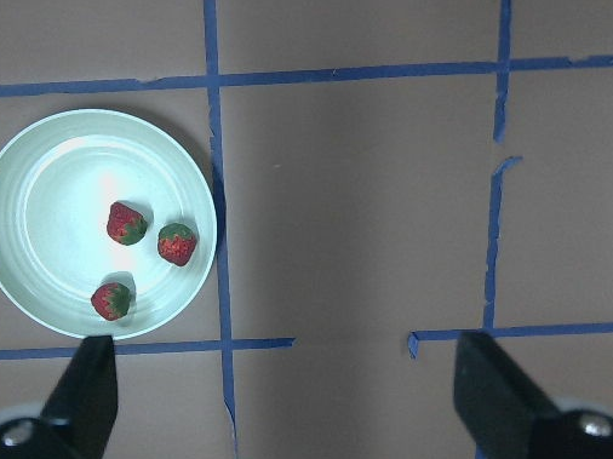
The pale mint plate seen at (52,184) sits 0.369 m from the gripper's fingertips.
